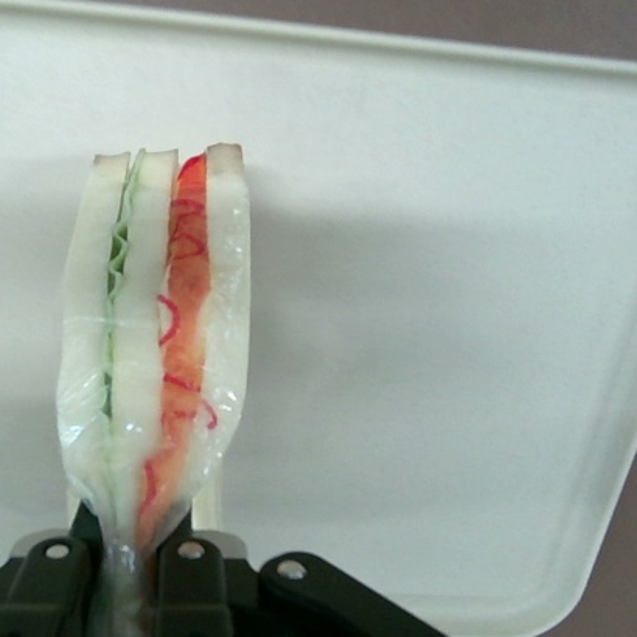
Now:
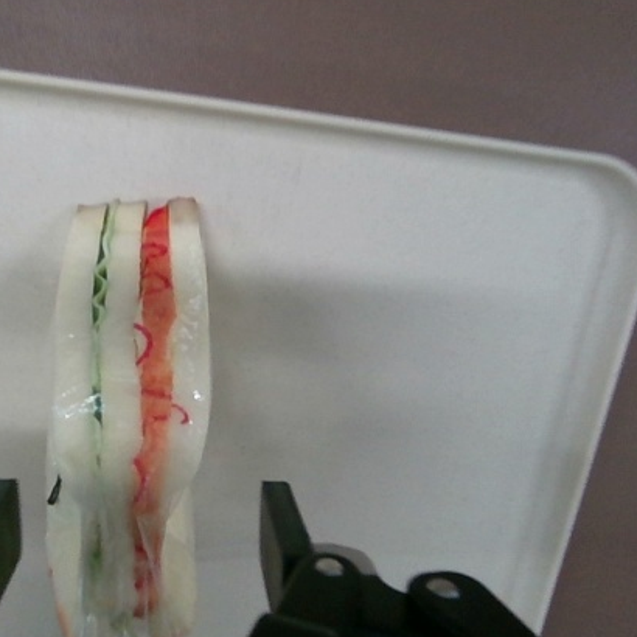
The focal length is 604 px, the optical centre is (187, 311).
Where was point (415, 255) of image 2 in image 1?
[482, 184]
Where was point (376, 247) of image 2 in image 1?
[441, 177]
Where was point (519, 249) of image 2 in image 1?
[591, 174]
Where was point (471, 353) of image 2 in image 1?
[535, 284]
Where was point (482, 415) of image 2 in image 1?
[544, 347]
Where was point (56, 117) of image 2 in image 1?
[108, 48]
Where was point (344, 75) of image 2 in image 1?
out of view
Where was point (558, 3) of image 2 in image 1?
out of view
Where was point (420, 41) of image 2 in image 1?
out of view
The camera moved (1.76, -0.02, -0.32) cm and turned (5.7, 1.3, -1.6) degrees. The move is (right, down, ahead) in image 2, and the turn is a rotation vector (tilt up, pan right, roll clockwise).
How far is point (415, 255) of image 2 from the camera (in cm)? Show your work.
In image 1: (482, 184)
Lens distortion: small
Corrected for the turn = (482, 184) rotated by (-5.7, -1.3, 1.6) degrees = (463, 254)
Shift in x = 463 - 415 = 48 px
Pixels from centre = 463 - 187 = 276 px
Depth = (focal length × move right - pixels from centre × move ahead) / shift = (604 × 1.76 - 276 × (-0.32)) / 48 = (1063.04 - (-88.32)) / 48 = 1151.36 / 48 = 24.0 cm
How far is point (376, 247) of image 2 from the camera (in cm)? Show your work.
In image 1: (441, 177)
Lens distortion: small
Corrected for the turn = (441, 177) rotated by (-5.7, -1.3, 1.6) degrees = (424, 247)
Shift in x = 424 - 376 = 48 px
Pixels from centre = 424 - 187 = 237 px
Depth = (focal length × move right - pixels from centre × move ahead) / shift = (604 × 1.76 - 237 × (-0.32)) / 48 = (1063.04 - (-75.84)) / 48 = 1138.88 / 48 = 23.7 cm
